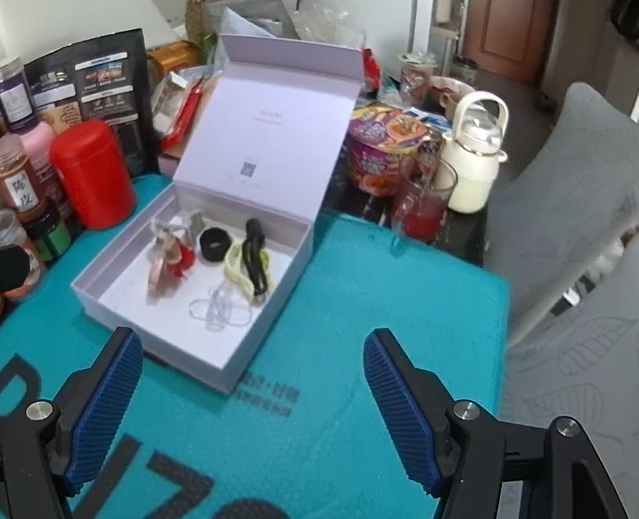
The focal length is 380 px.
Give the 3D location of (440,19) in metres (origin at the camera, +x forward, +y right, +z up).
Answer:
(1.424, 0.602, 1.062)

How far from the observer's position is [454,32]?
1420 millimetres

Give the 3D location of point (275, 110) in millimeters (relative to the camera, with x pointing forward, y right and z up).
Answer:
(512, -59, 212)

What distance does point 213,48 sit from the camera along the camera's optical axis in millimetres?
691

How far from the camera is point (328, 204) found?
60.9 centimetres

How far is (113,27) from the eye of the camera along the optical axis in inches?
21.44

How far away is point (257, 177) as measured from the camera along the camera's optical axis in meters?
0.497

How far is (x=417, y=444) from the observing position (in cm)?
8.6

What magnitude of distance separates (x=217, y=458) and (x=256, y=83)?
50.5 cm

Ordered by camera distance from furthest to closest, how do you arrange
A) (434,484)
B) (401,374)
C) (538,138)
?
1. (538,138)
2. (401,374)
3. (434,484)

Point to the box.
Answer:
(114, 303)

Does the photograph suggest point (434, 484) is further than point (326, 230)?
No

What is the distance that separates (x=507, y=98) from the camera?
2.855m

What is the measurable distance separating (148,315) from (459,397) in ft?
1.255

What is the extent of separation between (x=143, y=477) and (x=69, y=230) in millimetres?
397

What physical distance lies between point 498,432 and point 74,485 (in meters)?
0.098

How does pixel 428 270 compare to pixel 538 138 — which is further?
pixel 538 138

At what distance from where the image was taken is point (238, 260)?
18.79 inches
